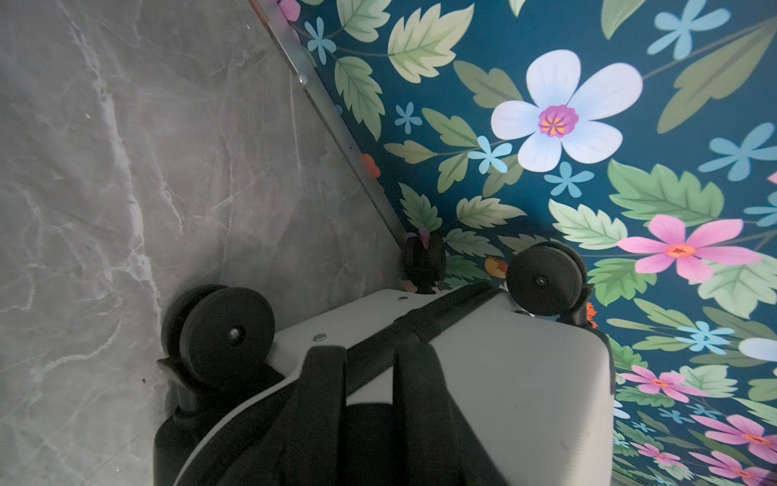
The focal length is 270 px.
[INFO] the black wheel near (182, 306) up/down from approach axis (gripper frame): Down 3 cm.
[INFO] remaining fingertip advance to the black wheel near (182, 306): 9 cm.
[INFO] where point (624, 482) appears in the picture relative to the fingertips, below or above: Below.
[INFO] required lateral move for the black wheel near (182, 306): Left.
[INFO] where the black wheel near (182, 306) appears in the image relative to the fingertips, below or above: Above.
